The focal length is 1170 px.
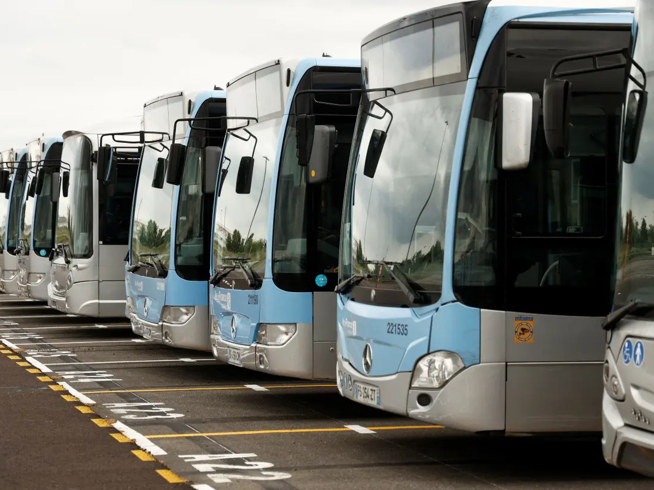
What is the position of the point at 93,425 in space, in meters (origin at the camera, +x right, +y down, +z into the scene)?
(-2.02, 1.57, 10.14)

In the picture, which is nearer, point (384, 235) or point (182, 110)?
point (384, 235)

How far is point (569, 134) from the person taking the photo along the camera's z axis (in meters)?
7.29

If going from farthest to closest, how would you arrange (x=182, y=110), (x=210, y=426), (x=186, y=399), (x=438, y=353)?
(x=182, y=110) > (x=186, y=399) > (x=210, y=426) > (x=438, y=353)

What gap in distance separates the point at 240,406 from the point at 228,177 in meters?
2.34

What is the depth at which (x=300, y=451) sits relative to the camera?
8.94 metres

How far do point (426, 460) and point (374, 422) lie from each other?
1872mm

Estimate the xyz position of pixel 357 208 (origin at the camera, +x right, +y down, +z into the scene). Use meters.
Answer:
(0.23, -0.27, 8.68)

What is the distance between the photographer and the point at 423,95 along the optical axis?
7.98 m

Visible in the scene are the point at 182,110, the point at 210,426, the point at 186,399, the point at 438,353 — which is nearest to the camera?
the point at 438,353

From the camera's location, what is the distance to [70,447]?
9.03 metres

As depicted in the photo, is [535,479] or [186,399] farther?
[186,399]

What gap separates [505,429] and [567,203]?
60.0 inches

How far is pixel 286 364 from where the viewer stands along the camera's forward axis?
1055 centimetres

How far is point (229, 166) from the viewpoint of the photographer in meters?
12.0

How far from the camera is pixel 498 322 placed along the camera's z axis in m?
7.44

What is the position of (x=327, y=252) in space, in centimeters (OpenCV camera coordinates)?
(0, 7, 1070)

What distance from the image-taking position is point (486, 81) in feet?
24.6

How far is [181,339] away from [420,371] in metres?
6.32

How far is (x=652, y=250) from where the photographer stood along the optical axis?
6.02m

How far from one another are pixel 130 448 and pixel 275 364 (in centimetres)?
199

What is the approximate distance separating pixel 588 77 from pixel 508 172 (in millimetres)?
910

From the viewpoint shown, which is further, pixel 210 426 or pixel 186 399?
pixel 186 399
